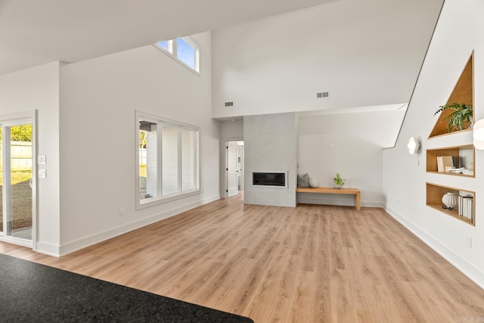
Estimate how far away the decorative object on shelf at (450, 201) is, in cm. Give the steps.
Edge pixels: (449, 192), (449, 210)
Physical size ≈ 24.7 cm
Apparent size = 210 − 192 = 18 px
Focal length ≈ 220 px
Distance from the camera = focal length × physical size ÷ apparent size = 220 × 24.7 ÷ 18 = 301.9 cm
